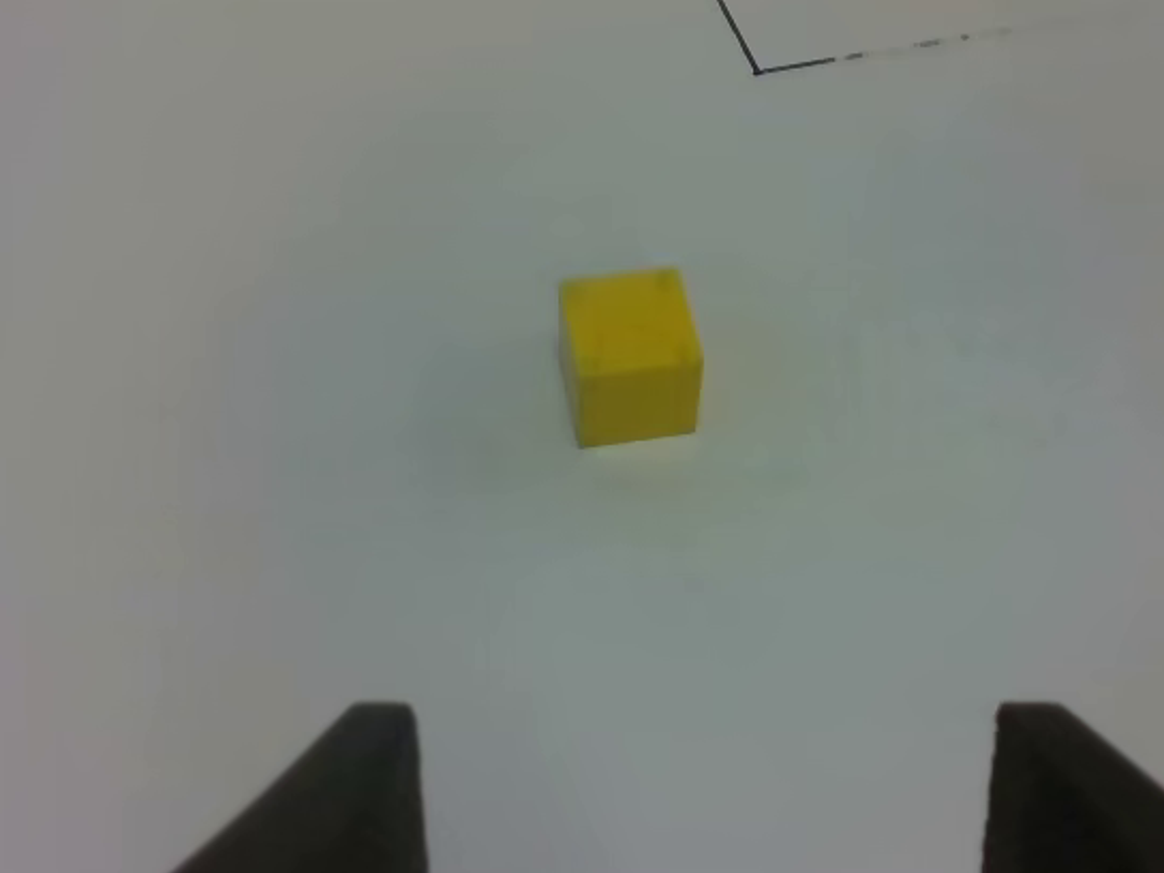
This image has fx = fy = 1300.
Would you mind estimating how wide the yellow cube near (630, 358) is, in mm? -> 45 mm
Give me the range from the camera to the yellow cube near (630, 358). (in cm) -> 39.5 cm
